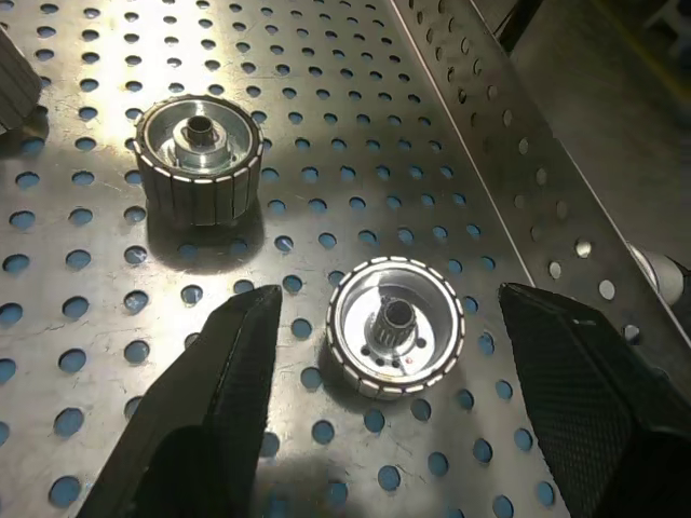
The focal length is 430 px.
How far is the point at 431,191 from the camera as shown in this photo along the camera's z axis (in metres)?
0.173

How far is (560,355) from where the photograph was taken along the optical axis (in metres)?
0.077

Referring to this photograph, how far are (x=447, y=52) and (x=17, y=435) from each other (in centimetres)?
21.8

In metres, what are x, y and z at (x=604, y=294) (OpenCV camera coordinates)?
(0.083, 0.011, 0.136)

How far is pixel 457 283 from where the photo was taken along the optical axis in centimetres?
15.2

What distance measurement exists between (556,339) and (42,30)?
216 mm

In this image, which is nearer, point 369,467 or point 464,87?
point 369,467

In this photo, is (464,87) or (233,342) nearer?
(233,342)

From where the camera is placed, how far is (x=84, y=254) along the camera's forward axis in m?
0.127

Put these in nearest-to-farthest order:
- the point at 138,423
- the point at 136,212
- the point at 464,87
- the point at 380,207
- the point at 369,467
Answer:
the point at 138,423
the point at 369,467
the point at 136,212
the point at 380,207
the point at 464,87

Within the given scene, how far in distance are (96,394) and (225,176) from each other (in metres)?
0.067

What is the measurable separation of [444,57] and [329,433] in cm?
18.0

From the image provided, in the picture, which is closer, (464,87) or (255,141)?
(255,141)

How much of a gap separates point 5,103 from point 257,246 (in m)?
0.087

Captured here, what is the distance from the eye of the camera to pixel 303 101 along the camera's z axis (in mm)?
182

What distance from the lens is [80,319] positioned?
11.6 cm

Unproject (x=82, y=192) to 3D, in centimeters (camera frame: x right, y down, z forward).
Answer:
(-8.6, -2.2, 13.6)

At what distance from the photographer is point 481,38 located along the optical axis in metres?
0.191

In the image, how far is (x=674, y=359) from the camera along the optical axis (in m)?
0.117

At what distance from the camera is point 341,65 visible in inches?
7.89

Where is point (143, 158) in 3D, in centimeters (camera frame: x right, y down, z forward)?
(-5.7, -2.9, 11.7)

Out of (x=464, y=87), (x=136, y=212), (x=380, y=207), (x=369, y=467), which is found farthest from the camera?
(x=464, y=87)

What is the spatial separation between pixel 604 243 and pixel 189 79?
0.169 m
